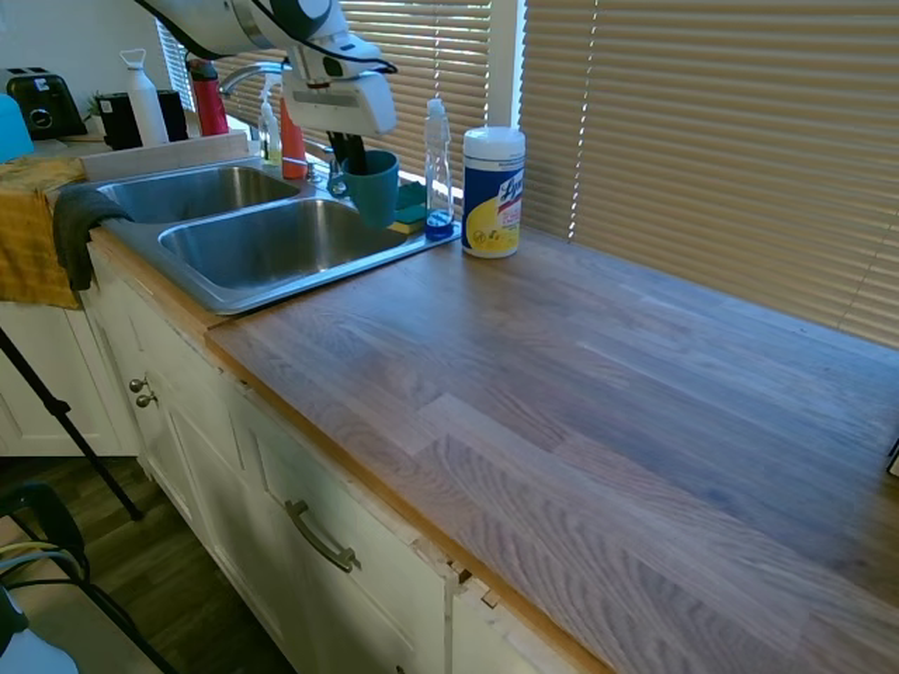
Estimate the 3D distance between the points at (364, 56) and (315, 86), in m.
0.088
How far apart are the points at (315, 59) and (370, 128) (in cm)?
10.4
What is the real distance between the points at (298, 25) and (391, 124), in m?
0.167
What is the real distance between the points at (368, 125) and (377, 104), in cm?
3.1
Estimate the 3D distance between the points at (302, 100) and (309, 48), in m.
0.108
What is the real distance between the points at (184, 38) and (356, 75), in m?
0.195
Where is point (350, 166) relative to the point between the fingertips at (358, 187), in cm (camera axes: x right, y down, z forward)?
-0.7, -2.1, -3.6
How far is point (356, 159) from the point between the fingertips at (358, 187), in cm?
5.3
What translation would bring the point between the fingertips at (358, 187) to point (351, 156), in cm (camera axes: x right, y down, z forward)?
-0.2, -3.1, -5.2
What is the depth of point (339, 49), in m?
0.694
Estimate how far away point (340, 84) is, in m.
0.708
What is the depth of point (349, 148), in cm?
79.9
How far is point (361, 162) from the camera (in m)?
0.826
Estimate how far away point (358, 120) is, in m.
0.738
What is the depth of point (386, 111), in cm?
72.6
